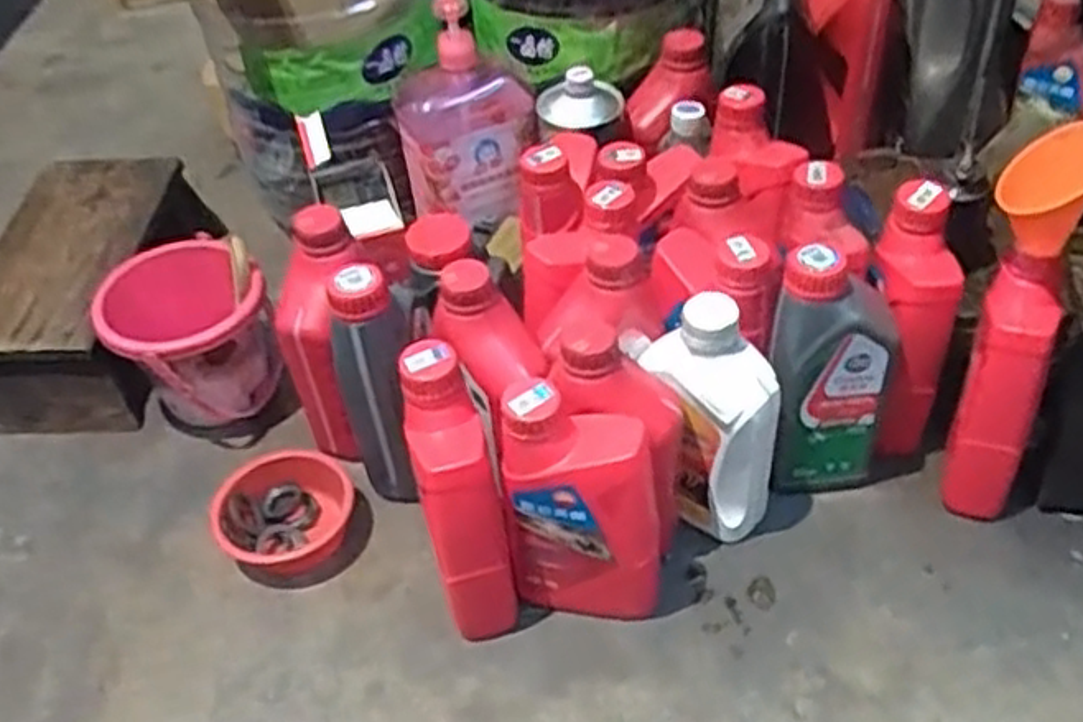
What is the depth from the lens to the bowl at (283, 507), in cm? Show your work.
Edge pixels: (209, 506), (356, 506)
Real span across the view ≈ 12.6 cm
Apparent span = 356 - 209 = 147 px
Focal length ≈ 1000 px
Distance = focal length * real span / apparent span = 1000 * 12.6 / 147 = 85.7 cm
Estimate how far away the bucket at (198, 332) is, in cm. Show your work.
Edge pixels: (92, 327), (274, 327)
Real span across the view ≈ 17.1 cm
Apparent span = 274 - 92 = 182 px
Distance = focal length * real span / apparent span = 1000 * 17.1 / 182 = 94.0 cm
